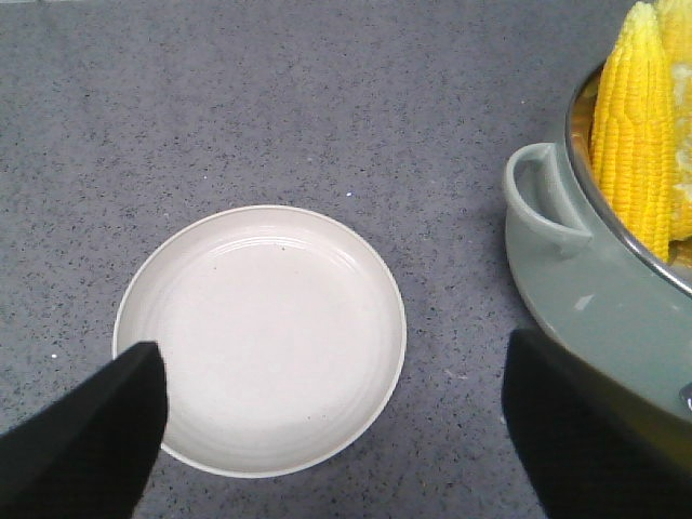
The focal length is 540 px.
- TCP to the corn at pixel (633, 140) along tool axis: 21.6 cm
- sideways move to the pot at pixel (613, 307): 15.9 cm right
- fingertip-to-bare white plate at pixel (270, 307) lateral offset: 4.2 cm left
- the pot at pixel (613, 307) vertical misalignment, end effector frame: 7.7 cm down
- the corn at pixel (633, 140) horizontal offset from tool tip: 18.0 cm right
